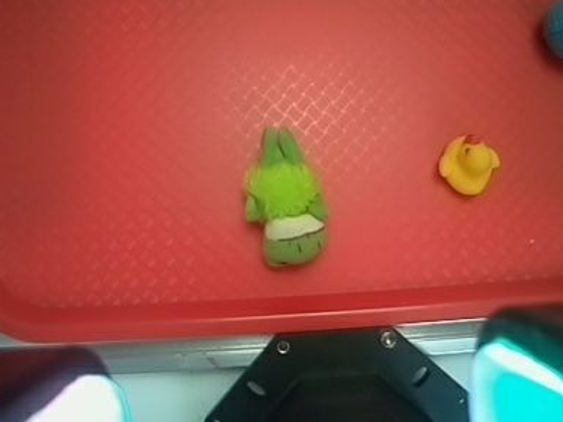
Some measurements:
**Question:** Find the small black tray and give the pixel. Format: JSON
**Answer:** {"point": null}

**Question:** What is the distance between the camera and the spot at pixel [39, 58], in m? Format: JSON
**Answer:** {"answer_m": 0.292}

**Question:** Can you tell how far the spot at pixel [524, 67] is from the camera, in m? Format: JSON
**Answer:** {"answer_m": 0.285}

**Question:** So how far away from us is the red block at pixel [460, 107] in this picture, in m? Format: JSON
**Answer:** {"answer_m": null}

